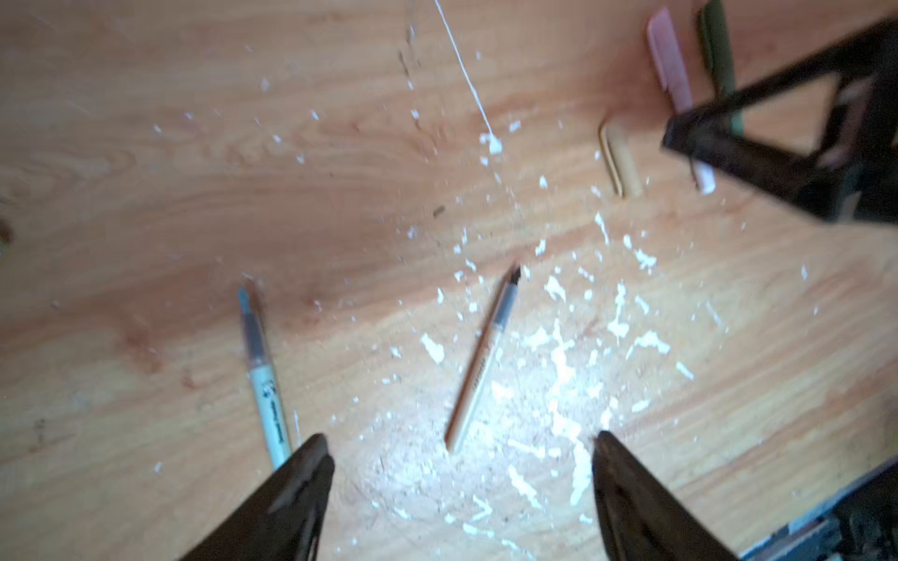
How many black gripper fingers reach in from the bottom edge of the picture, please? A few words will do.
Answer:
Two black fingers.
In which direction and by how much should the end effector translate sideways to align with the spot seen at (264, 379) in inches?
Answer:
left 4.3in
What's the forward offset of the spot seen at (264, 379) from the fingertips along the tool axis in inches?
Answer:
3.0in
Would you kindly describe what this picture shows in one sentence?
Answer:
A worn wooden surface with whitish marks is seen from above, with pens lying on it, a few small objects near the top right, and black gripper parts at the edges.
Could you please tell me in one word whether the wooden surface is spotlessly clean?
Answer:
No.
